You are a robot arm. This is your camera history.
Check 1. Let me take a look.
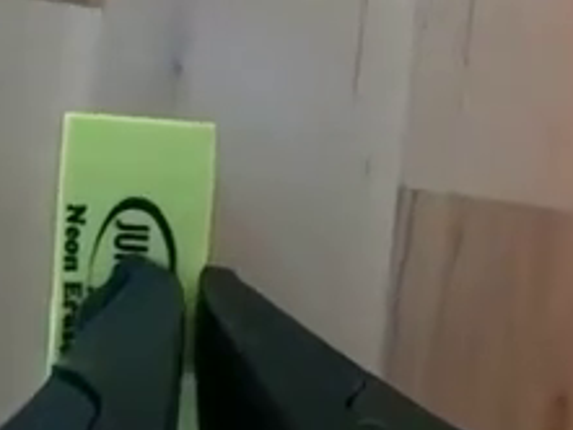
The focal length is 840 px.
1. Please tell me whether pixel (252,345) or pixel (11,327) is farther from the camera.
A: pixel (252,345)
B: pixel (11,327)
B
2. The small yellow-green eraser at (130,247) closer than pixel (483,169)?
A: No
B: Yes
B
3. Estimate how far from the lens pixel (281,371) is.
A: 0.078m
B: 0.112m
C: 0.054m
A
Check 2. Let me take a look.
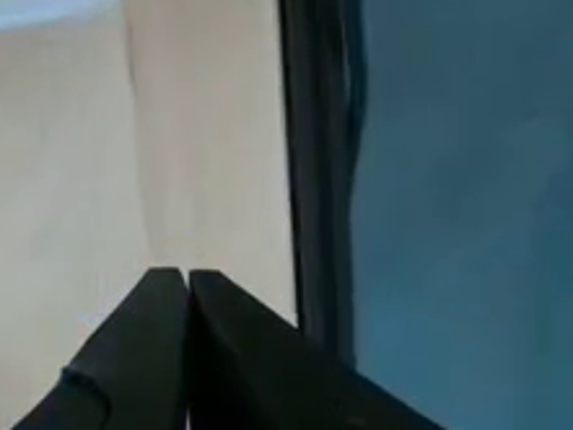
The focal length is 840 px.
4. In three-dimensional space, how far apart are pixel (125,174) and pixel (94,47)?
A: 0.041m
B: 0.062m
A
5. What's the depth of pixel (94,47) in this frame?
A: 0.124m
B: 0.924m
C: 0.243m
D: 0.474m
C
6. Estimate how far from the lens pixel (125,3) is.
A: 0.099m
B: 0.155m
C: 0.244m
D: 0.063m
C
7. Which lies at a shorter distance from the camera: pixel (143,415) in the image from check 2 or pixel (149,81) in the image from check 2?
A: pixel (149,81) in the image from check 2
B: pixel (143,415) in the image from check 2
B
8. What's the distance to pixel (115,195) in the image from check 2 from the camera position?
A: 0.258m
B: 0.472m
A
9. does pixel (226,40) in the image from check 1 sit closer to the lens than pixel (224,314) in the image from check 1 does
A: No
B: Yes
A
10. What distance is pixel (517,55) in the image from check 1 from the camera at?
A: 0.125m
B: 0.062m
A
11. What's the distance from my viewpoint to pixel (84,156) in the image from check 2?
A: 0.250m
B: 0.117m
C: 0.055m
A
